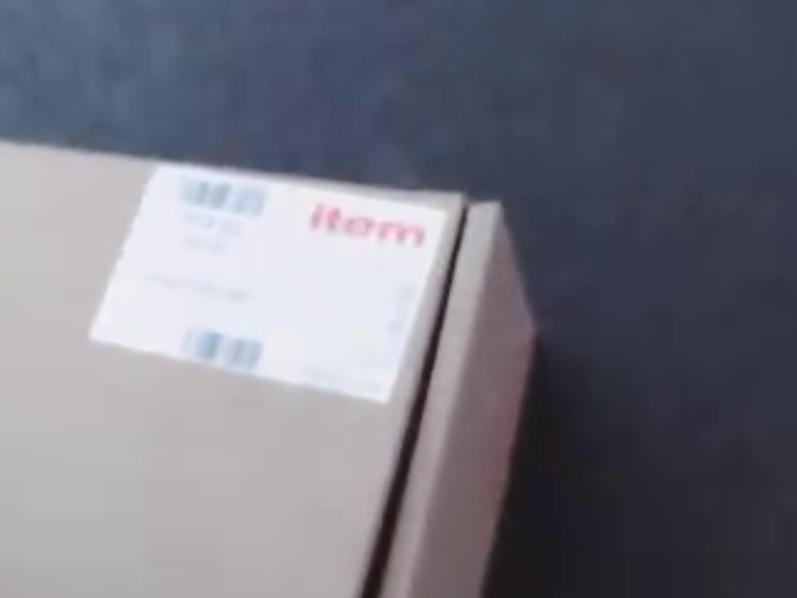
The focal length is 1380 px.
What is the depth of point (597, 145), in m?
0.392
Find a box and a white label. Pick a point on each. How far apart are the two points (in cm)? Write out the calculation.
Box: pixel (145, 457), depth ≈ 28.3 cm
White label: pixel (269, 274), depth ≈ 29.3 cm
Gap in the image plane ≈ 4.6 cm
Depth gap = 29.3 − 28.3 = 1.0 cm
Distance = √(gap in the image plane² + depth gap²) = √(4.6² + 1.0²) = 4.7 cm
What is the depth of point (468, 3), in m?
0.423
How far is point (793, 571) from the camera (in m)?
0.329
